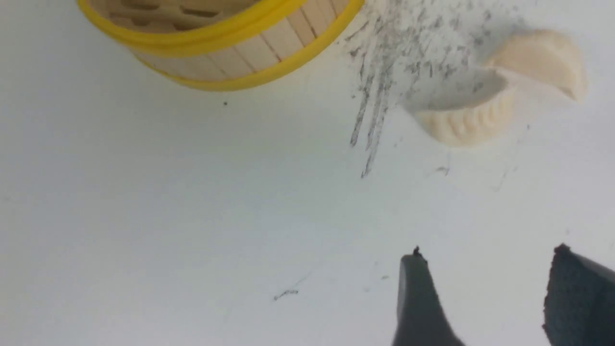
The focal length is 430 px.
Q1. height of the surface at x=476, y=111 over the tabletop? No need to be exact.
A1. 29mm

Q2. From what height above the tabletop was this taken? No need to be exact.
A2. 268mm

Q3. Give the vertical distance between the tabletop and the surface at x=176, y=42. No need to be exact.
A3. 67mm

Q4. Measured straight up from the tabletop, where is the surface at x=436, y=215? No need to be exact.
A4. 0mm

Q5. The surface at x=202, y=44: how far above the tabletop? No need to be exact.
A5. 63mm

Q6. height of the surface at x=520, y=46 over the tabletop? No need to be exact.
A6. 22mm

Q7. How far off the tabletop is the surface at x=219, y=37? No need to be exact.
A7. 64mm

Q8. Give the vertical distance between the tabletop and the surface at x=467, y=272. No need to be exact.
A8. 0mm

